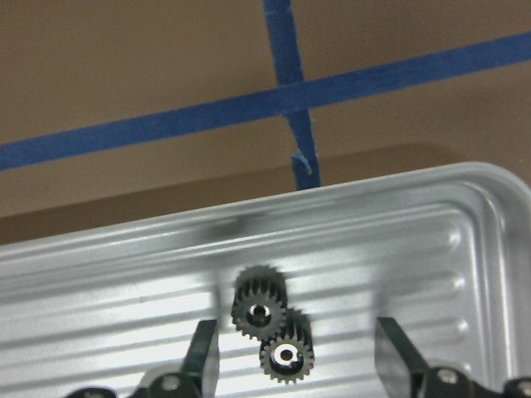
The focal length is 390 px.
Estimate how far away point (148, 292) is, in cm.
15.8
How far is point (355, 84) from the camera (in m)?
0.143
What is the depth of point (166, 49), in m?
0.142
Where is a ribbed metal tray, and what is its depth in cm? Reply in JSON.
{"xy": [425, 248], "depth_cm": 15.2}
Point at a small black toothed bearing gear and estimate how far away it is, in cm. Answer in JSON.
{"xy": [286, 356], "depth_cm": 15.2}
